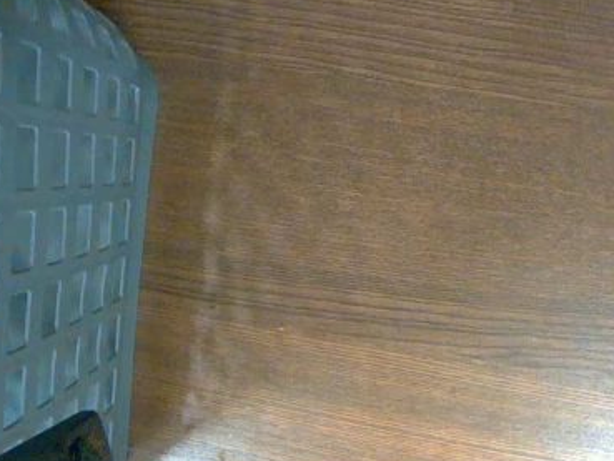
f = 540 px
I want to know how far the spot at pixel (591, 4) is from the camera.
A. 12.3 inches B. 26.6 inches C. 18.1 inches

A

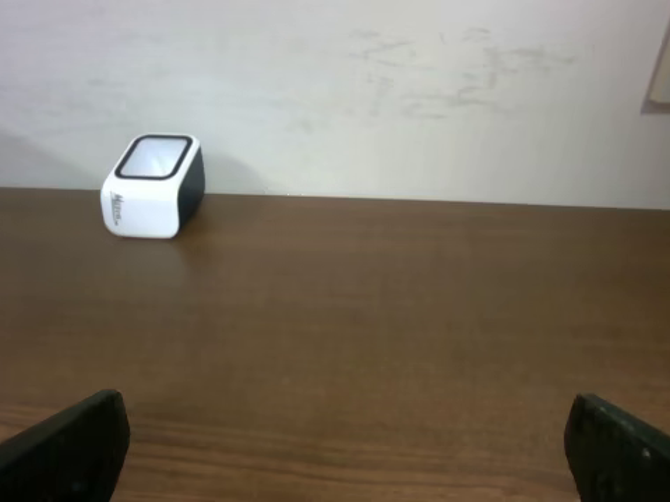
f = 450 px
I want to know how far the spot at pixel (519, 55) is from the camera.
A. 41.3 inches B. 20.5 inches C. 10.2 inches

B

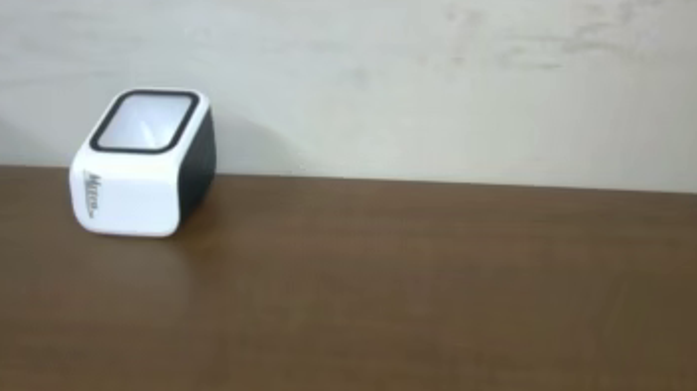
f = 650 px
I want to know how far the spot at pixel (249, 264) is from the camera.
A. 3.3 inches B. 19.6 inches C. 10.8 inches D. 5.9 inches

B

